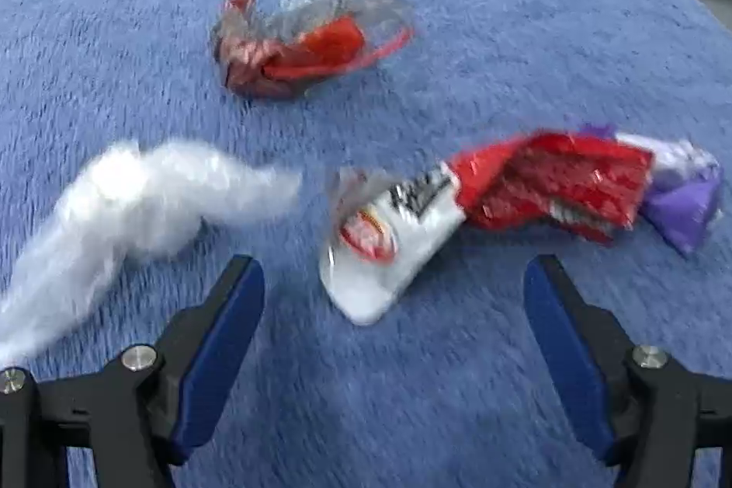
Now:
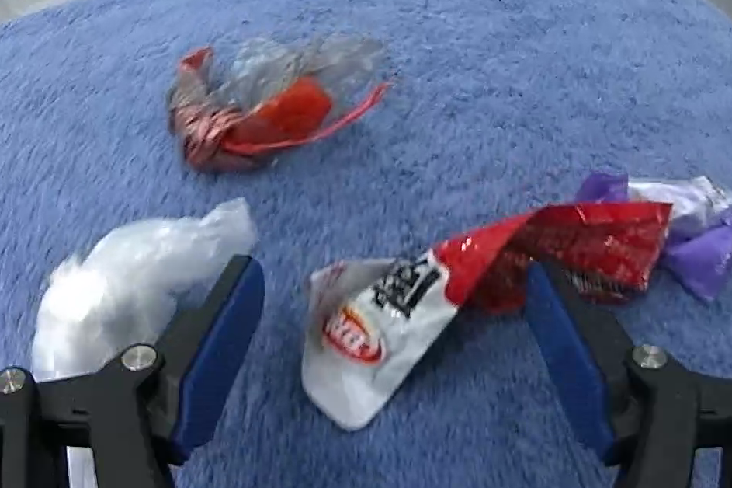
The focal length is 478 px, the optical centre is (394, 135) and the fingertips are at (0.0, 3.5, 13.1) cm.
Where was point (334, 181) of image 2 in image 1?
[358, 114]
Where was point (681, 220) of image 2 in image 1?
[663, 172]
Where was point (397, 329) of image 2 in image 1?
[408, 230]
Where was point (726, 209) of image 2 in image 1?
[704, 165]
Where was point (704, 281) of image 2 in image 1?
[683, 231]
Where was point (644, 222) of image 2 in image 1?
[630, 163]
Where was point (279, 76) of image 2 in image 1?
[322, 12]
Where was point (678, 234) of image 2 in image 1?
[660, 185]
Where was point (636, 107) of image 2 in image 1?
[630, 86]
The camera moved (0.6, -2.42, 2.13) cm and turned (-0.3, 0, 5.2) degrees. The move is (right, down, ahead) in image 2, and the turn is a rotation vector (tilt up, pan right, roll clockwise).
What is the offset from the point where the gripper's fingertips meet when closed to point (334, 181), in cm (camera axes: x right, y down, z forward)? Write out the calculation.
In image 1: (358, 114)
Lens distortion: small
Without the rotation = (358, 114) rotated by (0.3, 0, -5.2) degrees = (356, 115)
Shift in y = 115 − 181 = -66 px
Pixels from centre = 115 − 135 = -20 px
Depth = (focal length × move down − pixels from centre × move ahead) ÷ shift = (478 × (-2.42) − (-20) × 2.13) ÷ (-66) = (-1156.76 − (-42.6)) ÷ (-66) = -1114.16 ÷ (-66) = 16.9 cm
Right of the camera = (x − centre x) × depth ÷ focal length = (334 − 394) × 16.9 ÷ 478 = -2.1 cm
Down from the camera = (y − centre y) × depth ÷ focal length = (181 − 135) × 16.9 ÷ 478 = 1.6 cm
Offset = (right, down, depth) − fingertips = (-2.1, 1.6, 16.9) − (0.0, 3.5, 13.1) = (-2.1, -1.9, 3.8) cm
Between the fingers? no
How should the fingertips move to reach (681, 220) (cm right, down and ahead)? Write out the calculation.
In image 1: (663, 172)
Lens distortion: too large to triangulate
Depth by eye ≈ 13.1 cm
Right of the camera ≈ 9.2 cm
Down from the camera ≈ 2.7 cm
Offset = (right, down, depth) − fingertips = (9.2, 2.7, 13.1) − (0.0, 3.5, 13.1) = (9.2, -0.8, 0.0) cm
Between the fingers? no
